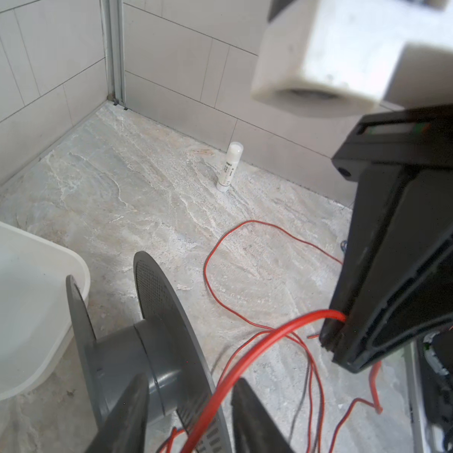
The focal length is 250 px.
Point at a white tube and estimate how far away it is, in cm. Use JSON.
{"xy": [235, 148], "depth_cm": 45.0}
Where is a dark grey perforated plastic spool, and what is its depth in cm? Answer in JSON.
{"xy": [154, 348], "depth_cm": 20.7}
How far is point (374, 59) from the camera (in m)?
0.058
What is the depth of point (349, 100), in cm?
6.4
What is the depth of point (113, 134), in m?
0.555
